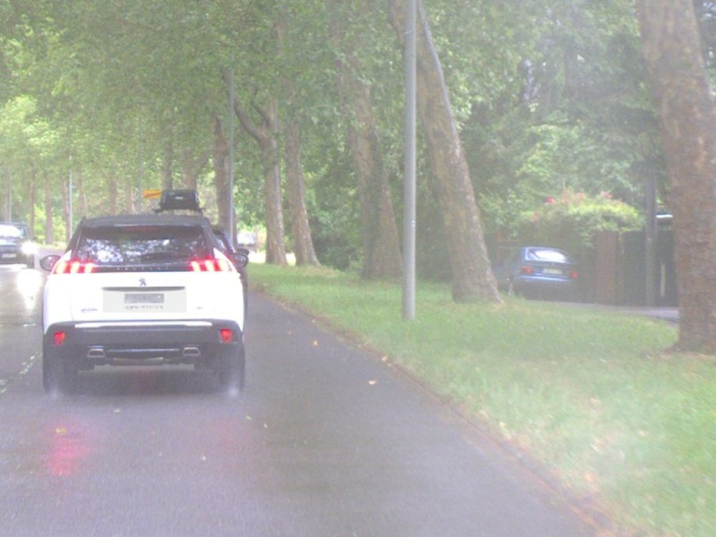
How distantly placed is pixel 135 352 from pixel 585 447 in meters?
7.14

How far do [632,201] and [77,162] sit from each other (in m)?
45.2

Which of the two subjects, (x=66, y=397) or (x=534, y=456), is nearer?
(x=534, y=456)

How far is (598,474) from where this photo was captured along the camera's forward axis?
14.8 metres

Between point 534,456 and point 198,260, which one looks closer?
point 534,456

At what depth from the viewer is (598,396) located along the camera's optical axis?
65.4 feet

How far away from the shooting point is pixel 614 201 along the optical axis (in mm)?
66221

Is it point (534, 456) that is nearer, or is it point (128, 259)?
point (534, 456)

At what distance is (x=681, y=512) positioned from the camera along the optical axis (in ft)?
41.3

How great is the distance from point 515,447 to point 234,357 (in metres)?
5.32

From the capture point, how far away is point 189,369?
2222 centimetres

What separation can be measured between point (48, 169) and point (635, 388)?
5344 millimetres

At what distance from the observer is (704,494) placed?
1288cm

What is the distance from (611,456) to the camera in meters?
15.5

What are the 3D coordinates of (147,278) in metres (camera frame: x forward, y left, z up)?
(21.97, 1.74, -0.08)

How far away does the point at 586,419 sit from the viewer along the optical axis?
682 inches

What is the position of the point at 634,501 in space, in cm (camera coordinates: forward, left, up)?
(1347, -140, -117)

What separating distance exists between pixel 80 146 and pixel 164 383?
6.83 ft

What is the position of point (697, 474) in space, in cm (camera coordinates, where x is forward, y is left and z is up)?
(1348, -172, -104)

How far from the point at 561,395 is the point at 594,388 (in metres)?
1.36

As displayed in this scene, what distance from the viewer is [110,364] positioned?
870 inches
